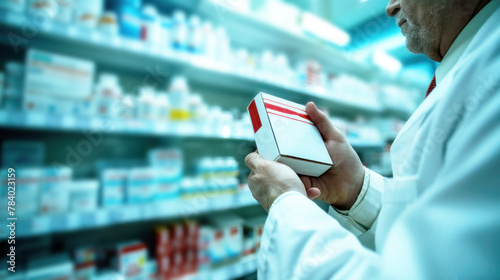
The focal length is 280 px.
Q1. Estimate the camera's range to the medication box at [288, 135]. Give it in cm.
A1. 30.6 cm

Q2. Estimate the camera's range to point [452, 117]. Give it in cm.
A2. 21.3 cm

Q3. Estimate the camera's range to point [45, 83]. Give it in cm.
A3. 42.7 cm

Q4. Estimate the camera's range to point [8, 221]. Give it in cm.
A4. 37.2 cm

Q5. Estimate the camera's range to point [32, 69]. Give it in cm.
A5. 42.0 cm

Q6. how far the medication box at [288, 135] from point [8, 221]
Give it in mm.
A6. 386 mm

